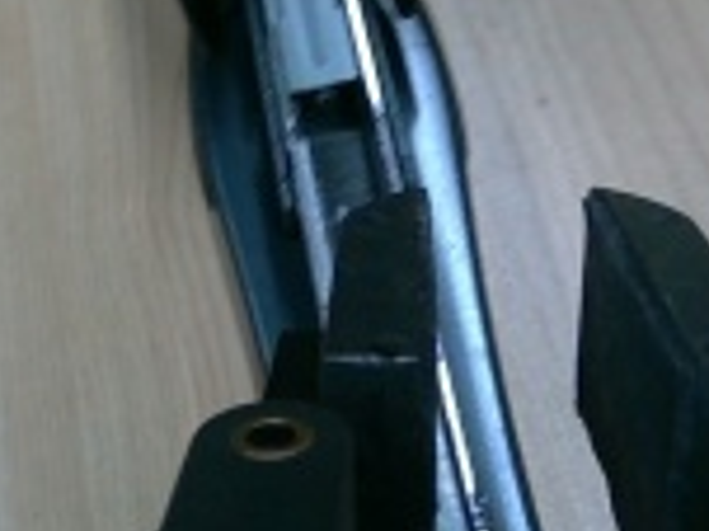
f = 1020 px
Along the camera's viewing axis, the surface at [302, 124] is 0.17 m out.
Along the camera's viewing axis, the surface at [631, 368] is 0.08 m out.
Along the camera's viewing axis, the surface at [608, 317] is 0.09 m out.
Along the camera's viewing axis, the surface at [241, 481] is 0.07 m out.
Along the camera's viewing axis, the surface at [316, 162] is 0.17 m out.
Along the camera's viewing axis, the surface at [302, 143] is 0.17 m out.
